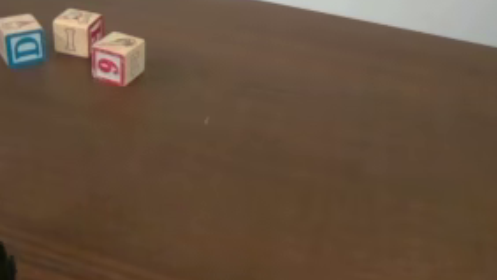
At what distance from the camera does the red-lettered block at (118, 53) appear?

I'd estimate 445 mm.

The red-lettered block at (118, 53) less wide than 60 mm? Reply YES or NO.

YES.

